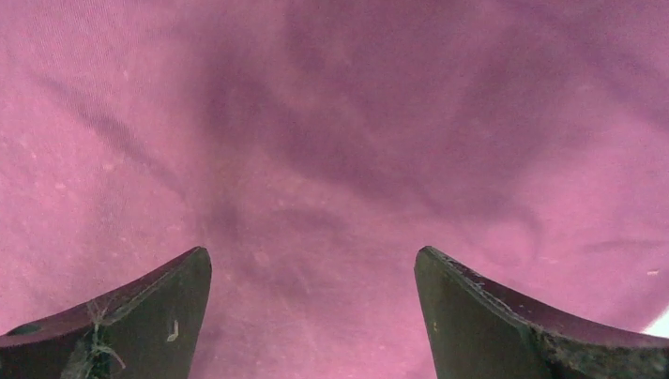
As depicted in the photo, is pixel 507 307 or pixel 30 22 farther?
pixel 30 22

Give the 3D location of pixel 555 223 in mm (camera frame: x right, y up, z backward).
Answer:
(109, -17, -204)

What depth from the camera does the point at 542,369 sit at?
6.7cm

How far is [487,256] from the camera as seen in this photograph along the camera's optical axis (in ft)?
0.685

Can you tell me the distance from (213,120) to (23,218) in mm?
103

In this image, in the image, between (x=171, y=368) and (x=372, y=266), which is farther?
(x=372, y=266)

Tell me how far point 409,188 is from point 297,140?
0.056 meters

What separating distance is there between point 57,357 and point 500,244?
193mm

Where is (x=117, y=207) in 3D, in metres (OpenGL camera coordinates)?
(-0.100, -0.008, -0.182)

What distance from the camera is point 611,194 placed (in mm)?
200

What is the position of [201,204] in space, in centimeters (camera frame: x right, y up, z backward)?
(-6.1, -0.7, -18.5)

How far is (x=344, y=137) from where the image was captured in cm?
17.7

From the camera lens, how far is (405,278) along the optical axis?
0.211 meters

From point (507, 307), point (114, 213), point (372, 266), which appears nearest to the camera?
point (507, 307)

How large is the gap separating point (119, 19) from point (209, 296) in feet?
0.437

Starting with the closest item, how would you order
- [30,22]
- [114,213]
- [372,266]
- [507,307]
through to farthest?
1. [507,307]
2. [30,22]
3. [114,213]
4. [372,266]

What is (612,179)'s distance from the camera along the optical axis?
0.197 meters

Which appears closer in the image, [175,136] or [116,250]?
[175,136]

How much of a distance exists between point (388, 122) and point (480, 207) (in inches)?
2.48

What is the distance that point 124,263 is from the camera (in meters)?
0.194

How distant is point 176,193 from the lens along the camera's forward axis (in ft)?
0.595

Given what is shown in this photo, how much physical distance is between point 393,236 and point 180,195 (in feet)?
0.336

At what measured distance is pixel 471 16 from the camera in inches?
6.34
